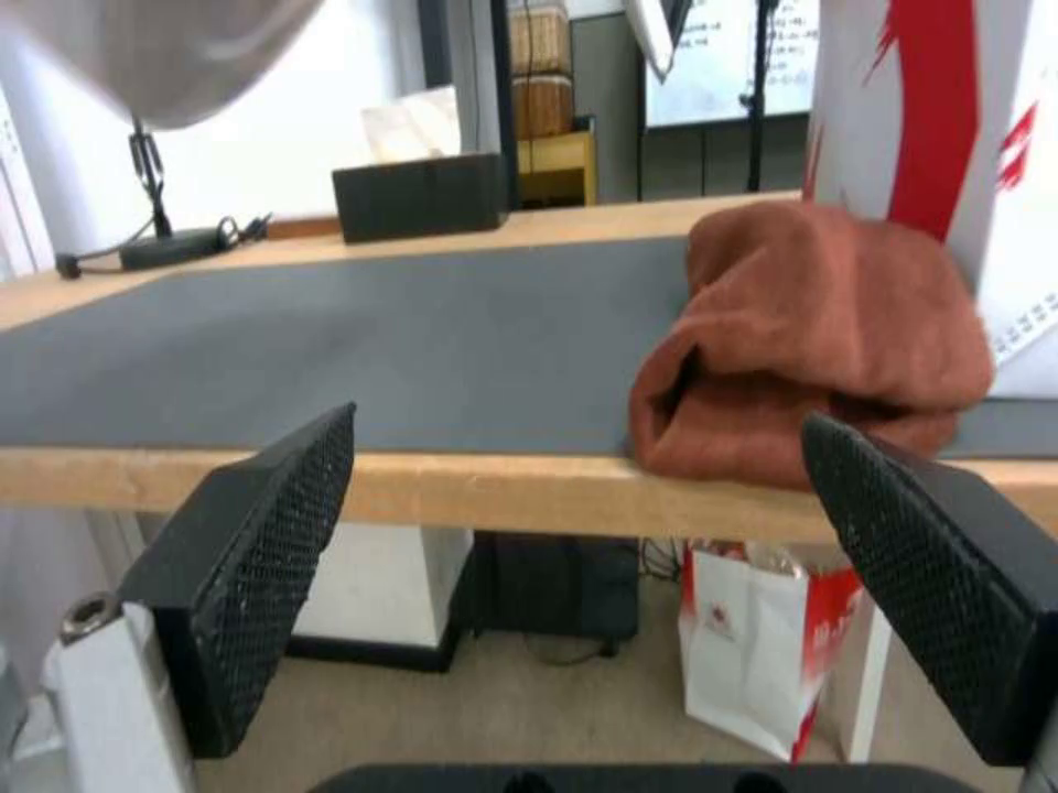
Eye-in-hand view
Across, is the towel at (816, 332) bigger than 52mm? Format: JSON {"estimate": true}
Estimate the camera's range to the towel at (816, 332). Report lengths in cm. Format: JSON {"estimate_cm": 18.6}
